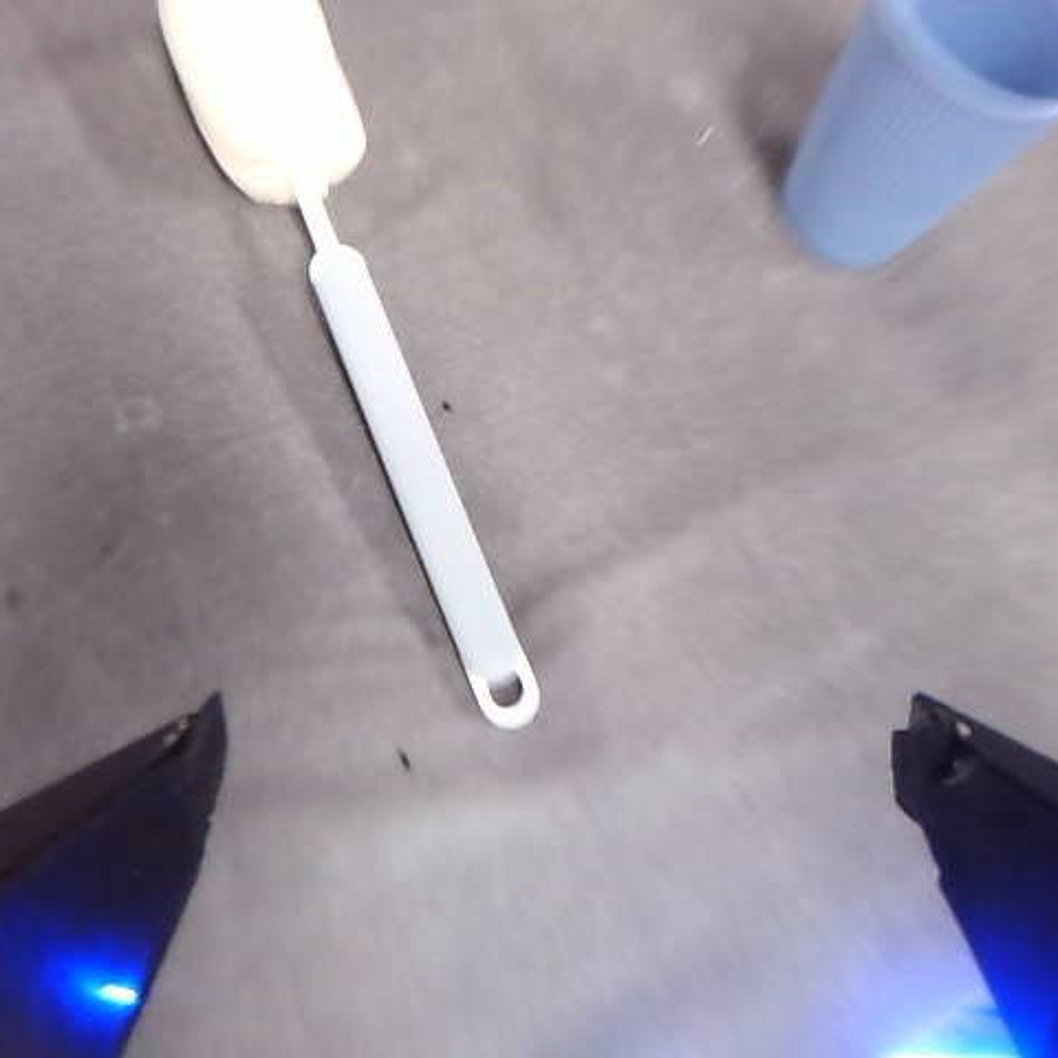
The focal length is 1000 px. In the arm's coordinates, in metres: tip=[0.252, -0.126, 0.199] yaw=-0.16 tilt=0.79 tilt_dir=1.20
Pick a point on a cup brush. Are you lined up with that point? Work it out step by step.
Cup brush: pixel (408, 452)
Where the gripper would land if it went straight down: (443, 888)
Gap right in the picture ≈ -0.019 m
Gap up in the picture ≈ 0.129 m
Picture right, in the arm's axes = (cos(yaw), sin(yaw)) = (cos(-0.16), sin(-0.16)) = (0.987, -0.159)
Picture up, in the arm's axes = (-sin(yaw), cos(yaw)) = (0.159, 0.987)
Move = gap right × picture right + gap up × picture up = -0.019 × (0.987, -0.159) + 0.129 × (0.159, 0.987) = (0.002, 0.130) m
Target = tip + move = (0.252, -0.126) + (0.002, 0.130) = (0.254, 0.004) m
Distance to move = √(0.002² + 0.130²) = 0.130 m
Lined up (within 0.02 m)? 0.130 ≥ 0.02, so no
